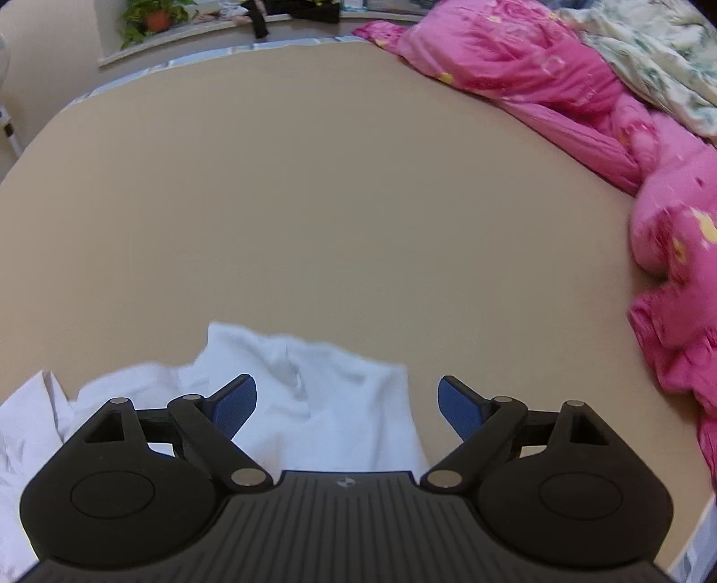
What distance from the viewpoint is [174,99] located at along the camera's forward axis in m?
0.57

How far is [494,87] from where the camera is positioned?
60.5 centimetres

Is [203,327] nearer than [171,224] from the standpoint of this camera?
Yes

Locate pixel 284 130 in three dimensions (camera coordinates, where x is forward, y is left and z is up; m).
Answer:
(0.476, 0.109, 0.271)

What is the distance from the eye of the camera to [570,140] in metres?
0.53

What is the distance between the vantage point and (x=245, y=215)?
0.36 metres

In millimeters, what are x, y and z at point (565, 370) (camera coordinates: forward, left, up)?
(272, -206, -67)

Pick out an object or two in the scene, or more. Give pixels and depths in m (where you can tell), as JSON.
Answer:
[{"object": "bed", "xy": [314, 202], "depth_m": 0.375}, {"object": "white garment", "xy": [332, 404]}]

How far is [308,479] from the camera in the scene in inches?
2.38

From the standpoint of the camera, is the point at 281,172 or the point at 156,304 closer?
the point at 156,304

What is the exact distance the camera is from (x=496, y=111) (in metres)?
0.62

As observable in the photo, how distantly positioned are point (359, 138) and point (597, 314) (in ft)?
1.35

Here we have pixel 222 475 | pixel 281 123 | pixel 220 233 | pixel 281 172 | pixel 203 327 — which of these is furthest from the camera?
pixel 281 123

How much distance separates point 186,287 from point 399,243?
8.71 inches

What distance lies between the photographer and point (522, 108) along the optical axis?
0.58 metres

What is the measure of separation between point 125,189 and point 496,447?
0.52 metres

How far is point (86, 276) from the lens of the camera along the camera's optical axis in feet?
0.96

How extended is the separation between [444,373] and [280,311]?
150mm
